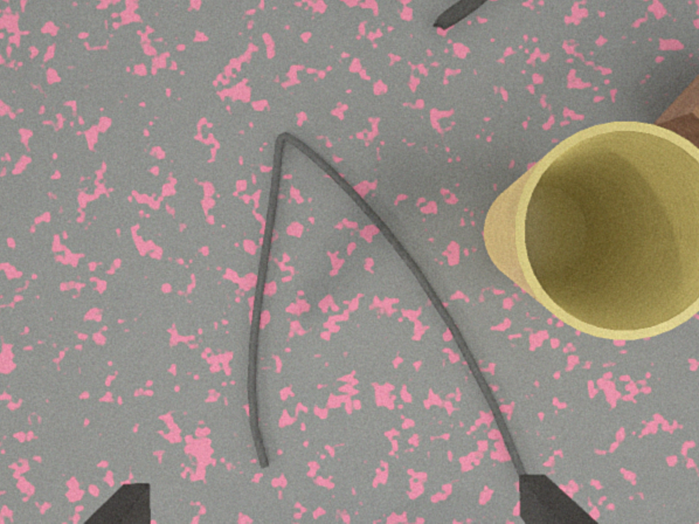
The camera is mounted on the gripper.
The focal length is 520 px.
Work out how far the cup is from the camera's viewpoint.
Maybe 22.3 centimeters.
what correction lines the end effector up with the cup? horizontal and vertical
Just 11.8 centimeters to the right and 7.2 centimeters up.
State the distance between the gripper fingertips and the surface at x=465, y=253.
14.1 centimeters, roughly.
